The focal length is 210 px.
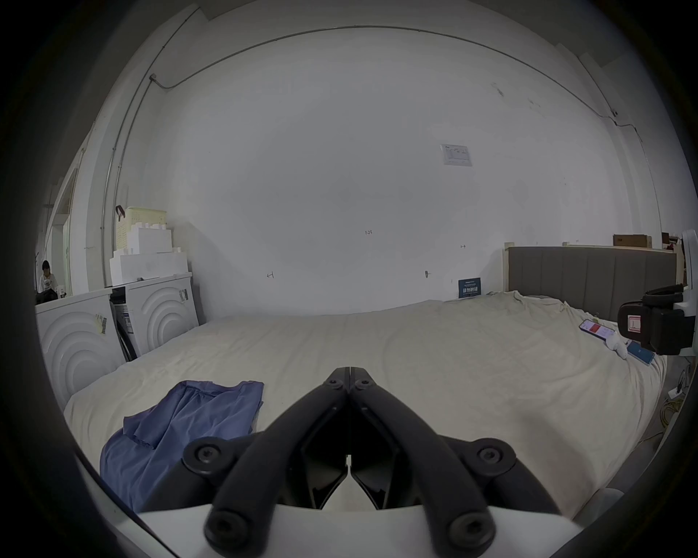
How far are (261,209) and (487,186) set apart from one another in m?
1.54

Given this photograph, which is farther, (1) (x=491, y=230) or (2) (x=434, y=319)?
(1) (x=491, y=230)

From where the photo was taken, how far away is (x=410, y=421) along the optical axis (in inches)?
2.39

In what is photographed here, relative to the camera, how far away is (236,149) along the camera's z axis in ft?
3.79

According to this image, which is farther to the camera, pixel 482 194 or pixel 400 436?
pixel 482 194

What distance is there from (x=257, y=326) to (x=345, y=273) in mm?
595

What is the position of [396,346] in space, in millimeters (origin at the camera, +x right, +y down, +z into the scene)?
(161, 228, 671)

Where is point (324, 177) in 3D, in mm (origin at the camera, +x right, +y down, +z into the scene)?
(-158, -632, 1174)

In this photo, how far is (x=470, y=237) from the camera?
3.875 feet

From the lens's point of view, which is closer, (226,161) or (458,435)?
(458,435)

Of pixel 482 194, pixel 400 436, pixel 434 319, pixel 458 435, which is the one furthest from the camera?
pixel 482 194

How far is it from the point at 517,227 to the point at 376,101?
1347 mm

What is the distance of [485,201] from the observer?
1.14 metres

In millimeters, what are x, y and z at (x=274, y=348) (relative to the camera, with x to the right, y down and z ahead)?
(-292, 266, 739)

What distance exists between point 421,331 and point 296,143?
1331 millimetres

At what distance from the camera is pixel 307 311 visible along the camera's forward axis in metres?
1.27

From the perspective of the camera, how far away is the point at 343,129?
1.12m

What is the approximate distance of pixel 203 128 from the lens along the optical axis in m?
1.13

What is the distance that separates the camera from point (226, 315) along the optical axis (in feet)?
4.27

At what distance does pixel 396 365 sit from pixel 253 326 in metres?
0.81

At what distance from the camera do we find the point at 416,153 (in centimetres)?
112.9

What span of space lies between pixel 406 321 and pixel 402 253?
1.526ft

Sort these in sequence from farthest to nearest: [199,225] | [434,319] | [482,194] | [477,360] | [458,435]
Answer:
1. [199,225]
2. [482,194]
3. [434,319]
4. [477,360]
5. [458,435]
